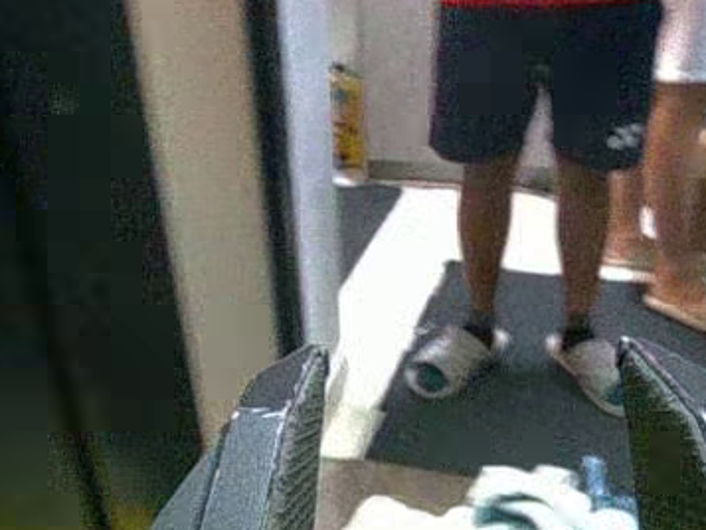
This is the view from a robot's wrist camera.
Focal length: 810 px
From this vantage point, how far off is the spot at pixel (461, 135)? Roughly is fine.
1337 mm from the camera.
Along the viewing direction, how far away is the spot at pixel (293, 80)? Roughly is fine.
The spot at pixel (293, 80) sits about 1137 mm away.
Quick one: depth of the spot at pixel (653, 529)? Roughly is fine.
Estimated at 93 mm.
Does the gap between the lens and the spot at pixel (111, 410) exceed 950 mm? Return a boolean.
false
